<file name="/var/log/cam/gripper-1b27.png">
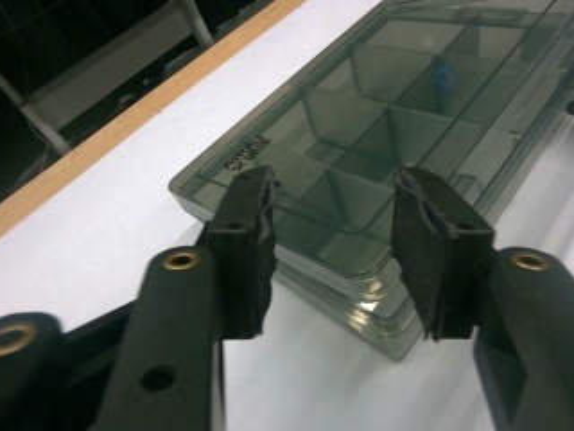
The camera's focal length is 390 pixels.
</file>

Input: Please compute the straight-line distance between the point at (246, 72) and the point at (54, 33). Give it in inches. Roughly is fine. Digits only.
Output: 58
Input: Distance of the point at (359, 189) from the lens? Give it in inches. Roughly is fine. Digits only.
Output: 7
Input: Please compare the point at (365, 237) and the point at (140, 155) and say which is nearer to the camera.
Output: point at (365, 237)
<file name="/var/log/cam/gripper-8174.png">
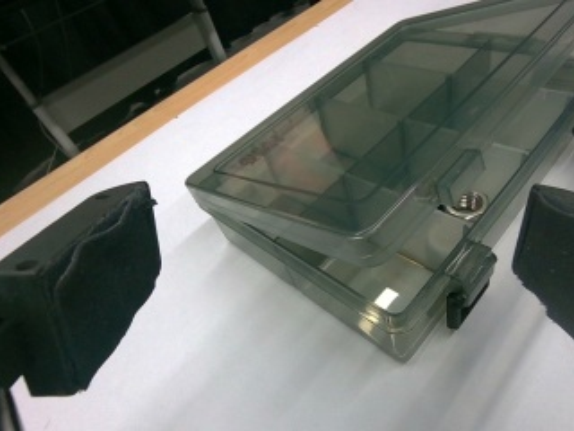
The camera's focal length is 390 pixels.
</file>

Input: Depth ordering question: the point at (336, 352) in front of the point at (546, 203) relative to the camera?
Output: No.
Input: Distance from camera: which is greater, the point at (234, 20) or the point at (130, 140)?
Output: point at (234, 20)
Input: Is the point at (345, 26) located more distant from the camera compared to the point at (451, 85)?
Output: Yes.
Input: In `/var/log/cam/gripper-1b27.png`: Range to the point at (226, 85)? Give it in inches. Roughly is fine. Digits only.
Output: 14
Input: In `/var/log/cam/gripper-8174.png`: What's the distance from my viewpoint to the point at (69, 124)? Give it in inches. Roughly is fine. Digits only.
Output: 61
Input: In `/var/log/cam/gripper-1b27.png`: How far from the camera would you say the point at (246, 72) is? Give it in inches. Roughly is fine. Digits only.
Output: 14
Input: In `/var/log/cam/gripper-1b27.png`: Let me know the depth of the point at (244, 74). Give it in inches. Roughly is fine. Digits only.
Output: 14
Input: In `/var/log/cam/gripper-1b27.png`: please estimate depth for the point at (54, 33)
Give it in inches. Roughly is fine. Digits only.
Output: 58
